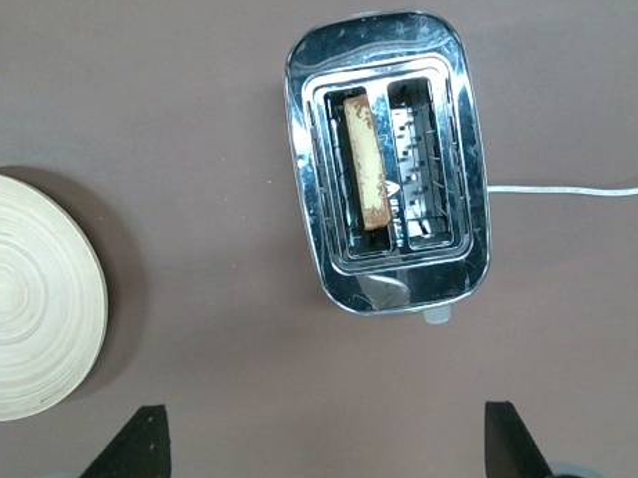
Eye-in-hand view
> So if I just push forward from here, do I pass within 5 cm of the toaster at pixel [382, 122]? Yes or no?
No
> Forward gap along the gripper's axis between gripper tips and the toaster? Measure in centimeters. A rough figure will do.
29 cm
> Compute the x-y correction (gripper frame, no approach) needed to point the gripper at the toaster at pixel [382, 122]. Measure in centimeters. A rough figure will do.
3 cm to the right; 11 cm up
